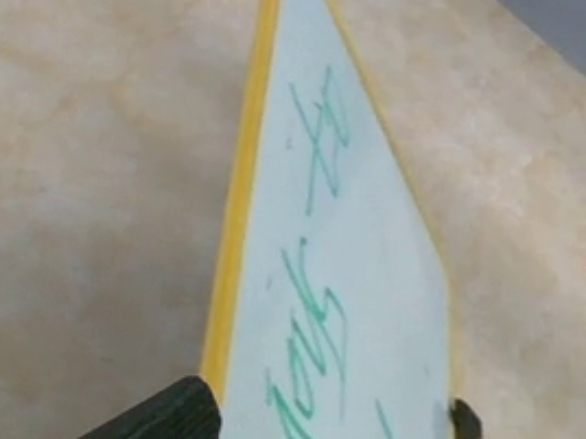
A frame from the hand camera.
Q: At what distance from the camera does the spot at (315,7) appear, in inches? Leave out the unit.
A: 17
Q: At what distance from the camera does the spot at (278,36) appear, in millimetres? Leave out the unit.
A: 369
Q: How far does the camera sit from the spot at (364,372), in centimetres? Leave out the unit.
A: 40
